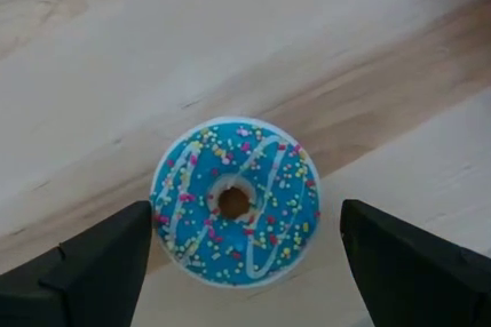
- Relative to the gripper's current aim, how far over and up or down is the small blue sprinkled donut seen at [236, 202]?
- left by 0.4 centimeters, up by 0.7 centimeters
